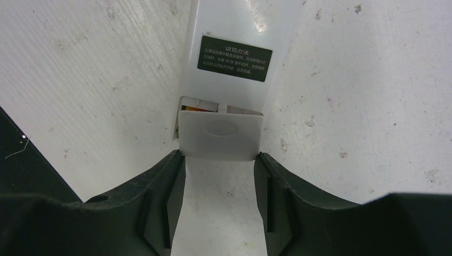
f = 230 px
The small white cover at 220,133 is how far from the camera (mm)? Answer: approx. 136 millimetres
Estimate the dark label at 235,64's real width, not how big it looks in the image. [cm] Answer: approx. 1.7 centimetres
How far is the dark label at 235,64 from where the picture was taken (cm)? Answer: approx. 12.2 centimetres
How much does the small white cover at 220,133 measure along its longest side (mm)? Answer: approx. 48 millimetres
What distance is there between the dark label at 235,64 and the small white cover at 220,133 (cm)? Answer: approx. 4.0 centimetres
